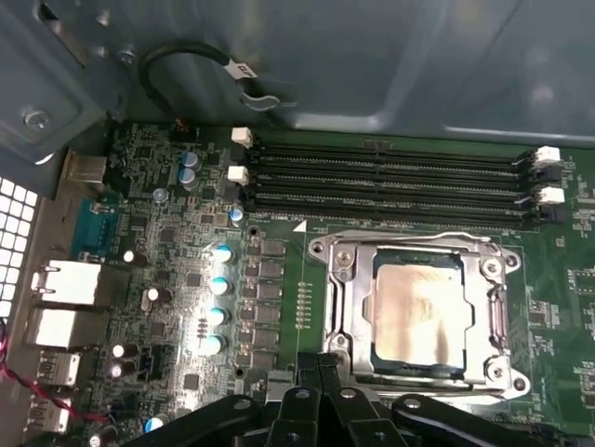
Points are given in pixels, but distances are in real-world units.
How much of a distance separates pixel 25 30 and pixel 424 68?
5.37 inches

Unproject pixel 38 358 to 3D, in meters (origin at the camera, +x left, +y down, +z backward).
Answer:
(0.107, 0.055, -0.152)

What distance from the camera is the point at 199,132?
197 mm

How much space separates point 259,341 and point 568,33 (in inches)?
6.53

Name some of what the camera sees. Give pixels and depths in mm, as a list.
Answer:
- case wall (372,66): 150 mm
- cpu cover (419,251): 177 mm

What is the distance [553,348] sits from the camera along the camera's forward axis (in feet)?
0.552

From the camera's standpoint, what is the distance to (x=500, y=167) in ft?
0.609

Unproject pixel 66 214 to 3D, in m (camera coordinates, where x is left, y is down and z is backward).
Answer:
(0.103, -0.006, -0.165)

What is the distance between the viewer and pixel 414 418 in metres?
0.102

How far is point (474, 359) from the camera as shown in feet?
0.529

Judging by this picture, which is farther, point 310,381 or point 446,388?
point 446,388

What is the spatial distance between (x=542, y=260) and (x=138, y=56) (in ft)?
0.672

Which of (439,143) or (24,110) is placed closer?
(24,110)

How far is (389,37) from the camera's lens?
134 mm

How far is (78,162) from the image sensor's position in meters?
0.165

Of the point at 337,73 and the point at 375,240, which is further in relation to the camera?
the point at 375,240

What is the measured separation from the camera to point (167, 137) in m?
0.196

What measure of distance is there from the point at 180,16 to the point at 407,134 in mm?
122
